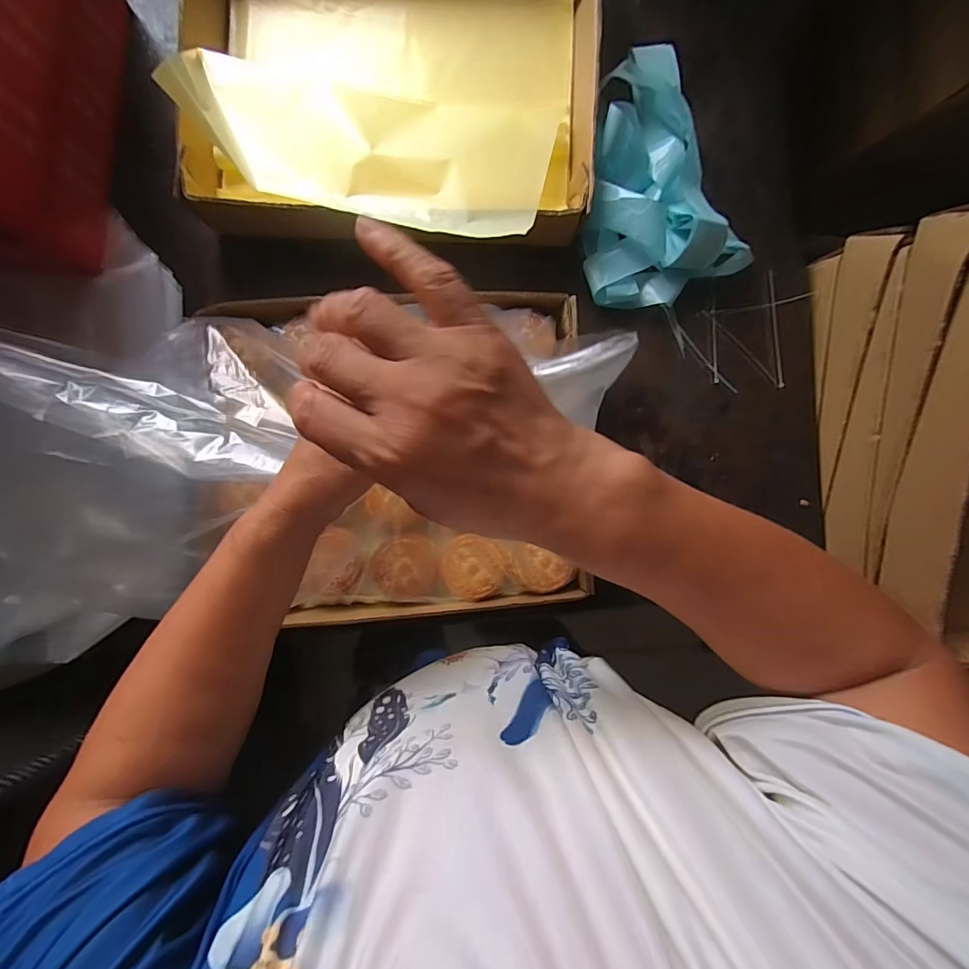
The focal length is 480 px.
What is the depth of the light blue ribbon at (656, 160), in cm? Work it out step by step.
Edge pixels: (631, 49), (719, 277)
Real size ≈ 29.4 cm
Apparent size = √((719 - 631)² + (277 - 49)²) = 244 px
Depth = focal length × real size / apparent size = 480 × 29.4 / 244 = 57.8 cm
